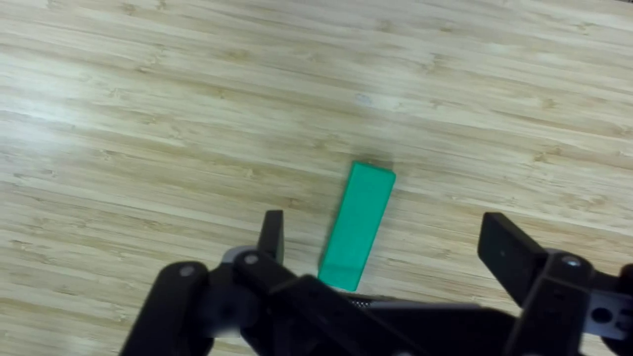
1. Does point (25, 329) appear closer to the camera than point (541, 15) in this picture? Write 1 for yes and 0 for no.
0
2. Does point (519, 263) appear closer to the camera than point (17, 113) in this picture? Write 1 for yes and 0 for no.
1
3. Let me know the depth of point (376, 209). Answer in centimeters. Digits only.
24.1
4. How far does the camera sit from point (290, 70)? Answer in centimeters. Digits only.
24.1
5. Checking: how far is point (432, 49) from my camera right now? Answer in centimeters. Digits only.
23.6
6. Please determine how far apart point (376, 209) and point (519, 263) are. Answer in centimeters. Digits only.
11.6
